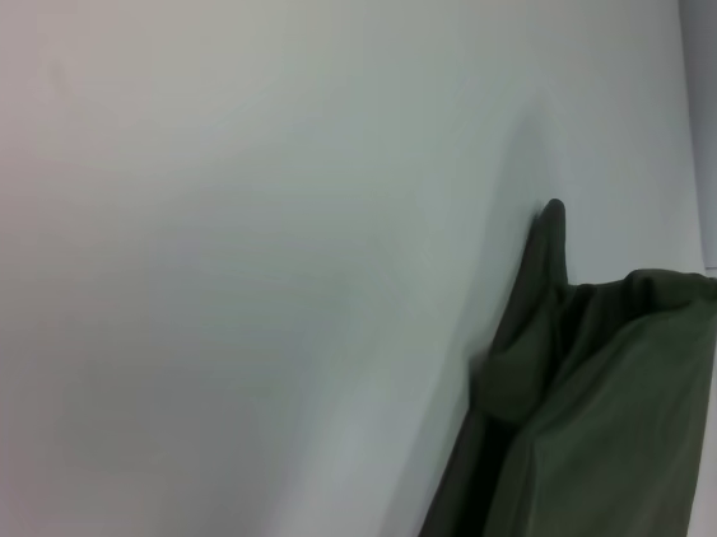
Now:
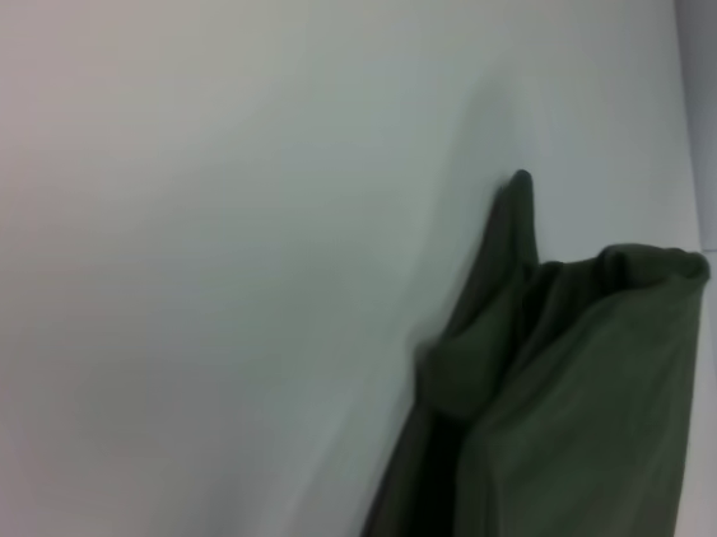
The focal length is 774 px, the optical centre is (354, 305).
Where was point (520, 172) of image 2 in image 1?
[553, 201]
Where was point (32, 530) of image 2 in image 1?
[214, 499]
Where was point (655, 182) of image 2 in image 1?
[663, 204]
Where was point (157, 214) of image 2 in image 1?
[292, 248]
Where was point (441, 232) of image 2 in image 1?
[489, 256]
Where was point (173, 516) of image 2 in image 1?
[301, 494]
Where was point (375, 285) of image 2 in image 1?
[439, 304]
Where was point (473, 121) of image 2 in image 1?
[514, 156]
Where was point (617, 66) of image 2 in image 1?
[631, 96]
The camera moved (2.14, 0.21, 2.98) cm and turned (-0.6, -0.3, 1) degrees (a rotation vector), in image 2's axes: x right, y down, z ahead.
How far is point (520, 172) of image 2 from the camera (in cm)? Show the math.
Same point in image 1: (553, 201)
Lens distortion: small
Without the rotation = (553, 201) rotated by (0.6, 0.3, -1) degrees = (556, 189)
Shift in x = 556 - 520 = 36 px
Pixels from centre = 556 - 354 = 202 px
Depth = (focal length * move right - pixels from centre * move ahead) / shift = (774 * 2.14 - 202 * 2.98) / 36 = (1656.36 - 601.96) / 36 = 1054.4 / 36 = 29.3 cm
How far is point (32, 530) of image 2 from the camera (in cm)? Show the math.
Same point in image 1: (214, 499)
Lens distortion: small
Without the rotation = (214, 499) rotated by (0.6, 0.3, -1) degrees = (222, 493)
Shift in x = 222 - 32 = 190 px
Pixels from centre = 222 - 354 = -132 px
Depth = (focal length * move right - pixels from centre * move ahead) / shift = (774 * 2.14 - (-132) * 2.98) / 190 = (1656.36 - (-393.36)) / 190 = 2049.72 / 190 = 10.8 cm
